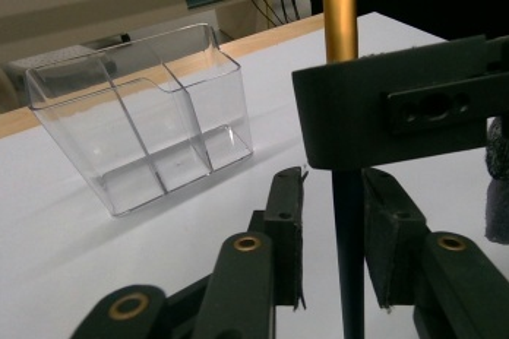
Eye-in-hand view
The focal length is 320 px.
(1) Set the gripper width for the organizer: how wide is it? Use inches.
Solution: 4.8
